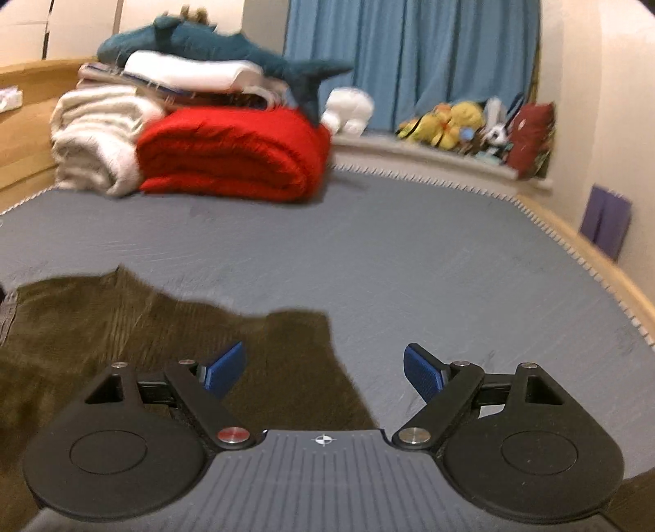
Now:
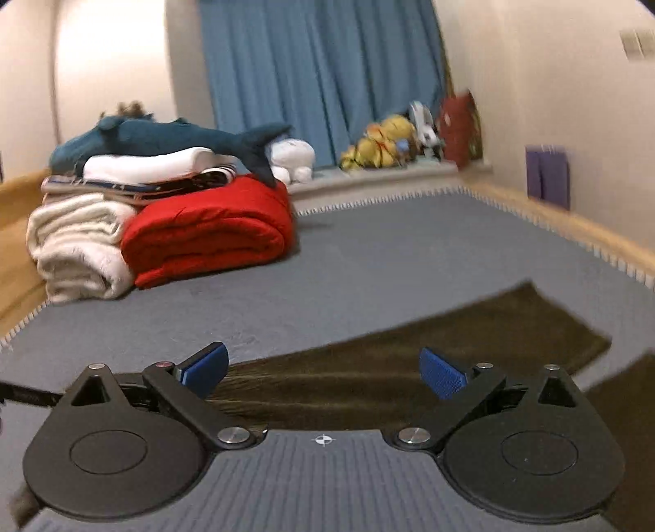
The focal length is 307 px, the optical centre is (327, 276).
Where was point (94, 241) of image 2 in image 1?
[113, 134]
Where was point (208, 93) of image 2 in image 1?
[283, 23]
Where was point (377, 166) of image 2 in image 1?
[433, 145]
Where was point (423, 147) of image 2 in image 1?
[487, 144]
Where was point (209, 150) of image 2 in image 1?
[257, 71]
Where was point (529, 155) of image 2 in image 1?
[595, 193]
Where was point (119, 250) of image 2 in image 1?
[134, 149]
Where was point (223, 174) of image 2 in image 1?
[265, 100]
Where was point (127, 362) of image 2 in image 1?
[92, 266]
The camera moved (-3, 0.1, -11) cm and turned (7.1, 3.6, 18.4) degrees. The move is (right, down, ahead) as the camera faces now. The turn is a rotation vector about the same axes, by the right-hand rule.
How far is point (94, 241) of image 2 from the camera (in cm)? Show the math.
In image 1: (113, 134)
Lens distortion: too large to triangulate
Depth ≈ 86.2 cm
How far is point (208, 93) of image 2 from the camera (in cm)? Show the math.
In image 1: (283, 23)
Lens distortion: too large to triangulate
Depth ≈ 164.3 cm
